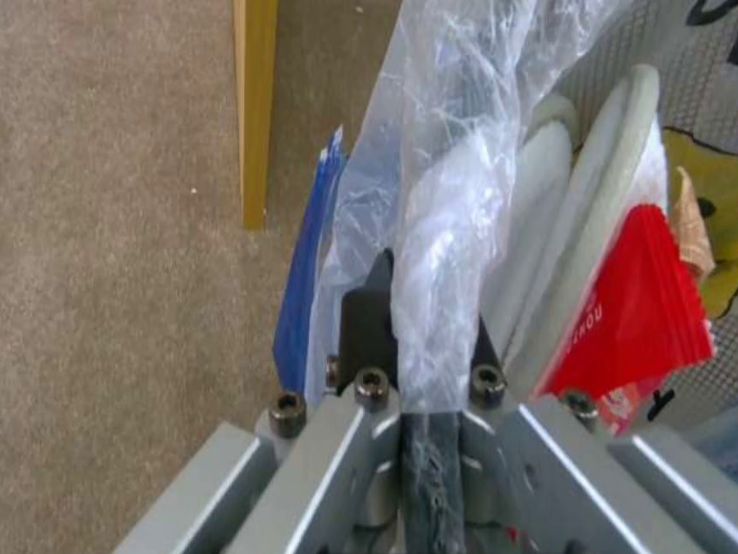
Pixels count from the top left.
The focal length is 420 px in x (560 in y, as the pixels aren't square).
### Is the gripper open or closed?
Closed on clear plastic

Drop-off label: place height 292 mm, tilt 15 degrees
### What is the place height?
292 mm

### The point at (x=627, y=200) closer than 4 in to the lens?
no

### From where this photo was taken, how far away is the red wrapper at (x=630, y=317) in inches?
roughly 5.5 in

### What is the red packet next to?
The red packet is next to the white round-edged items.

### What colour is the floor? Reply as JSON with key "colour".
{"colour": "brown"}

